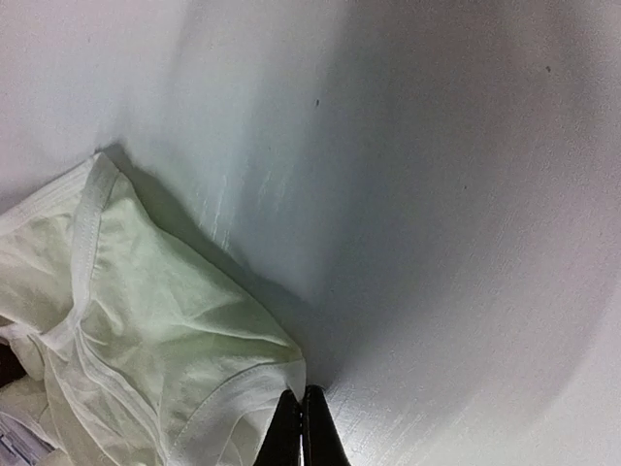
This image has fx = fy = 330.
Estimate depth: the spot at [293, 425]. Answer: 7.2 cm
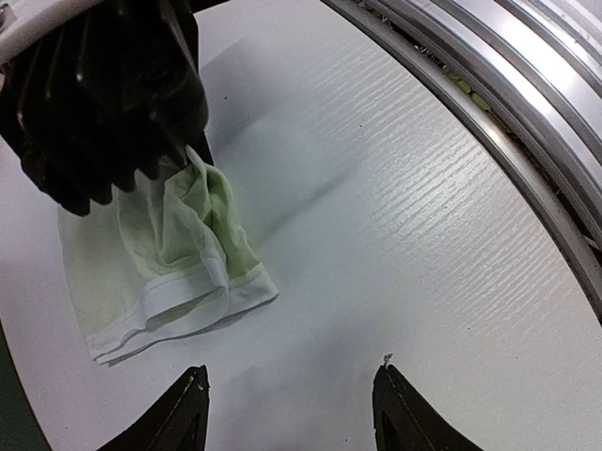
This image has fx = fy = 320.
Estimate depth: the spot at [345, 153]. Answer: 14.6 cm
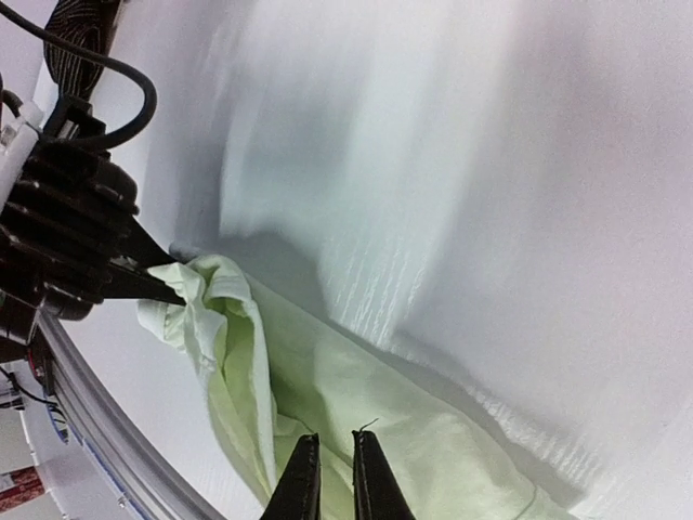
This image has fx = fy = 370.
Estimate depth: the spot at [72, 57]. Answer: 22.4 cm
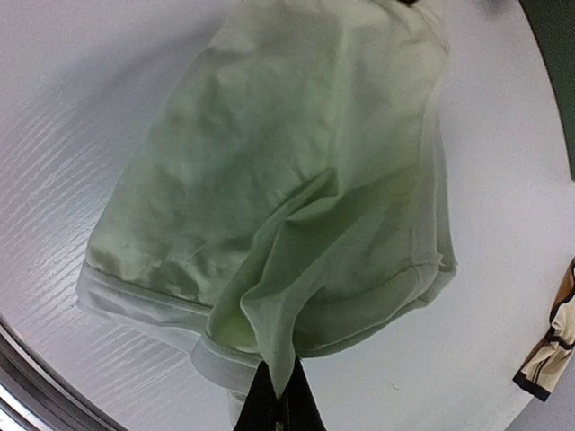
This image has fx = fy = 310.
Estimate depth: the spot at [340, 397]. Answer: 17.4 cm
